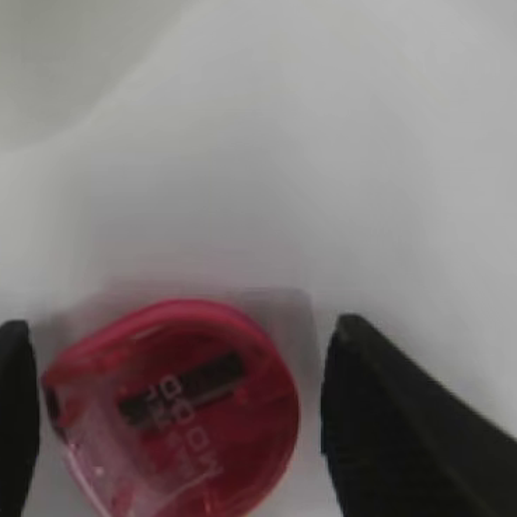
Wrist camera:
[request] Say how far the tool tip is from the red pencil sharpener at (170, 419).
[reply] 14mm
